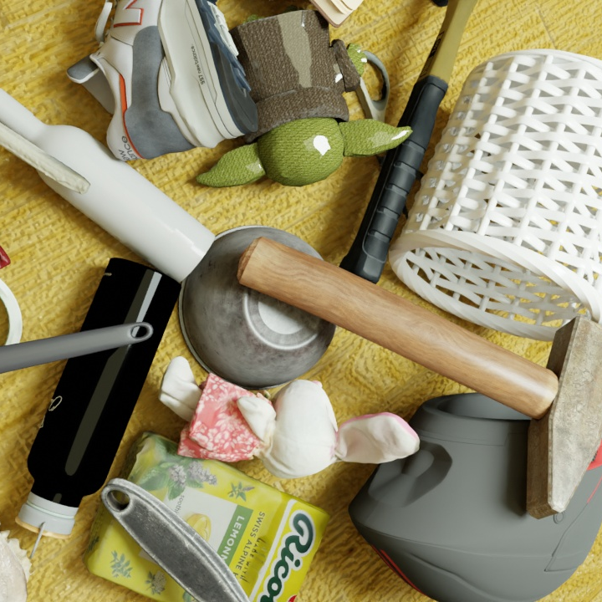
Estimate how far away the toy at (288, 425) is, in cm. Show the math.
Opposite edges: (159, 398), (418, 446)
Physical span across the line of sight ~ 21.0 cm
Span in pixels = sqrt((418 - 159)**2 + (446 - 398)**2) = 263 px
Focal length ~ 770 px
Depth = focal length * physical span / span in pixels = 770 * 21.0 / 263 = 61.5 cm
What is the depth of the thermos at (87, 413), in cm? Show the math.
Opposite edges: (147, 267), (39, 537)
Physical span across the line of sight ~ 22.3 cm
Span in pixels = sqrt((147 - 39)**2 + (537 - 267)**2) = 291 px
Depth = focal length * physical span / span in pixels = 770 * 22.3 / 291 = 59.0 cm
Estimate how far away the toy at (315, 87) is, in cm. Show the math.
Opposite edges: (197, 180), (409, 127)
Physical span across the line of sight ~ 18.5 cm
Span in pixels = sqrt((409 - 197)**2 + (180 - 127)**2) = 219 px
Depth = focal length * physical span / span in pixels = 770 * 18.5 / 219 = 65.0 cm
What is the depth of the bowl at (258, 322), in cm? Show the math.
Opposite edges: (254, 225), (254, 390)
Physical span across the line of sight ~ 13.9 cm
Span in pixels = 390 - 225 = 165 px
Depth = focal length * physical span / span in pixels = 770 * 13.9 / 165 = 64.9 cm
